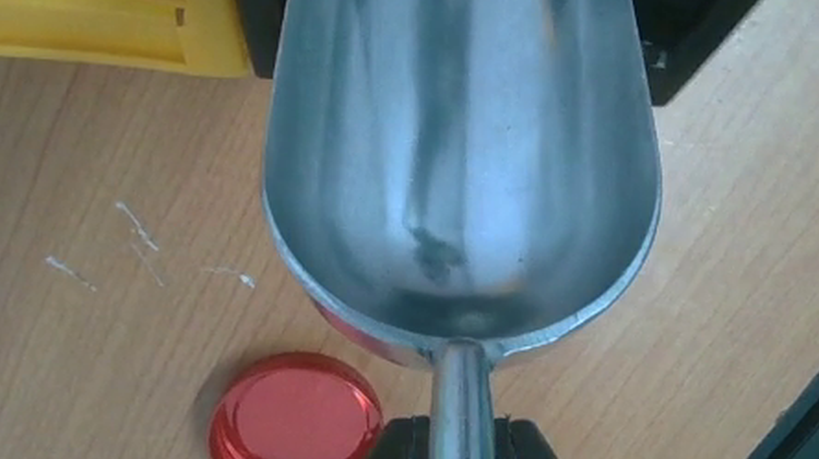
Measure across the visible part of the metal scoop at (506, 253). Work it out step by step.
Real size ≈ 5.1 cm
Edge pixels: (281, 253), (646, 253)
Apparent size = 646 - 281 = 365 px
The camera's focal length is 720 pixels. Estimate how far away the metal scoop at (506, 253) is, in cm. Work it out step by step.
Depth = focal length * real size / apparent size = 720 * 5.1 / 365 = 10.1 cm
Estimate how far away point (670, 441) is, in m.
0.29
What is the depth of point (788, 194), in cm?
26.0
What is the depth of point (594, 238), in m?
0.10
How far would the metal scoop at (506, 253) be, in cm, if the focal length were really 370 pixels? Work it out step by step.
Depth = focal length * real size / apparent size = 370 * 5.1 / 365 = 5.2 cm
